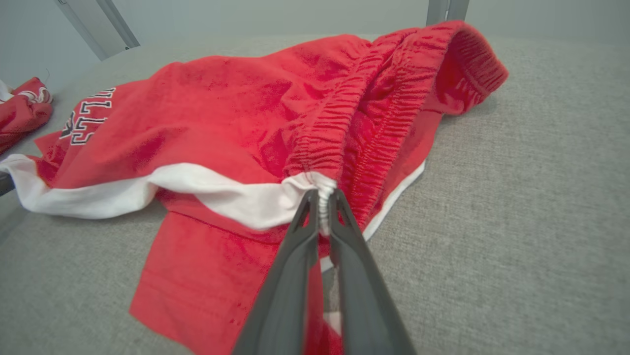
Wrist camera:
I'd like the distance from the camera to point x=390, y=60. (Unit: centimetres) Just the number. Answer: 12.5
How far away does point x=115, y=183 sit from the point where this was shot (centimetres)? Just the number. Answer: 13.8
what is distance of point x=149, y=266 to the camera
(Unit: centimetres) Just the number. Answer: 11.2
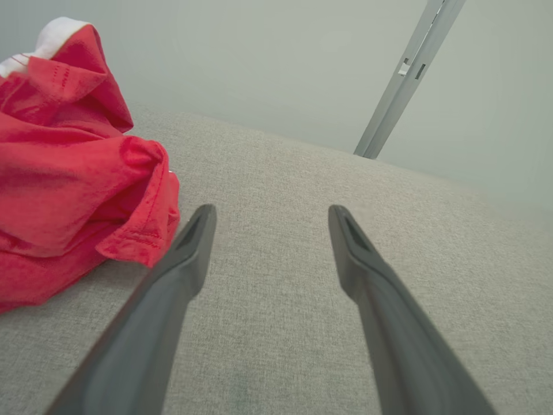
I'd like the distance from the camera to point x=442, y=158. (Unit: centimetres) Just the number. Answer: 80.0
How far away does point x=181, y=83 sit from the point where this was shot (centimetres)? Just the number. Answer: 64.9
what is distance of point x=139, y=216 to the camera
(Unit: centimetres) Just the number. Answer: 15.4
